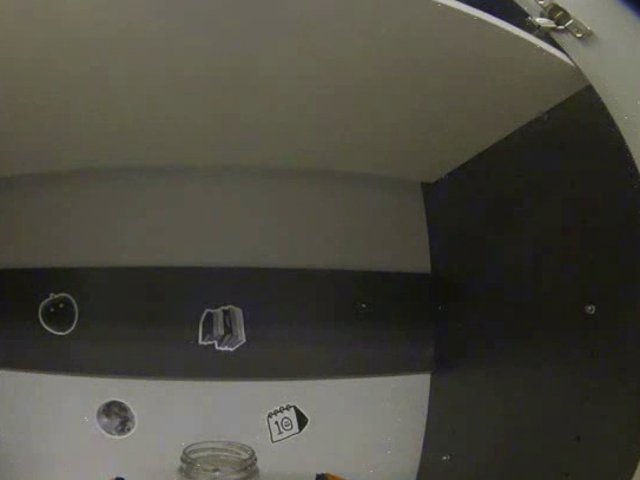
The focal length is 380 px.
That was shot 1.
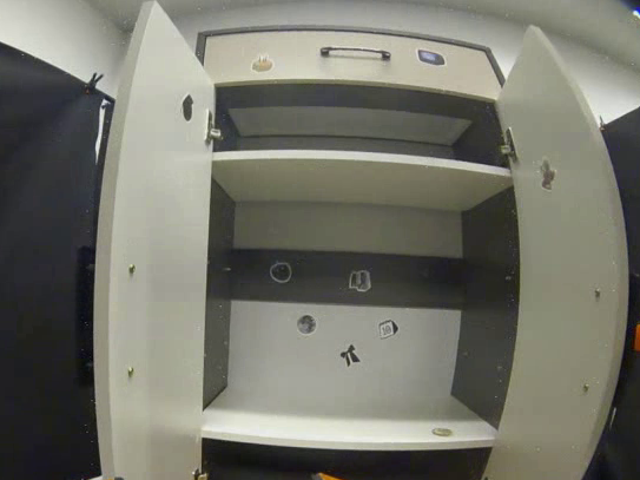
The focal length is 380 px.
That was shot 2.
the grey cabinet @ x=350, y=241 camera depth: 762 millimeters.
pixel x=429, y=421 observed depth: 547 millimeters.
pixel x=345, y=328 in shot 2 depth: 739 millimeters.
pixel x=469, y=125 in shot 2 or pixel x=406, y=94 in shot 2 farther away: Pixel x=469, y=125 in shot 2.
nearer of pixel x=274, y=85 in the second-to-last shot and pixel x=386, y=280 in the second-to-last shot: Pixel x=274, y=85 in the second-to-last shot.
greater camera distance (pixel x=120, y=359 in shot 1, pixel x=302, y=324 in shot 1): Pixel x=302, y=324 in shot 1.
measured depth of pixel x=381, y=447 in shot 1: 341 millimeters.
